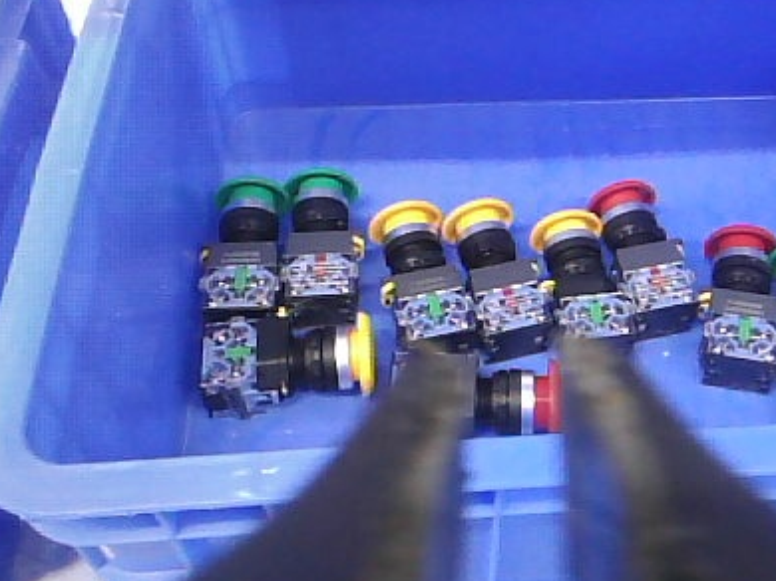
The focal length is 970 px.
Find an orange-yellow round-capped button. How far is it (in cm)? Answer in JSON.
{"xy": [410, 211], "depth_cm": 49.2}
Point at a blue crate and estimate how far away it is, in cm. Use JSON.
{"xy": [755, 36], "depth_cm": 56.4}
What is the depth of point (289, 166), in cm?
54.8
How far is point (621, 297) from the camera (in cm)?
46.7
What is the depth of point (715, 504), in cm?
8.1
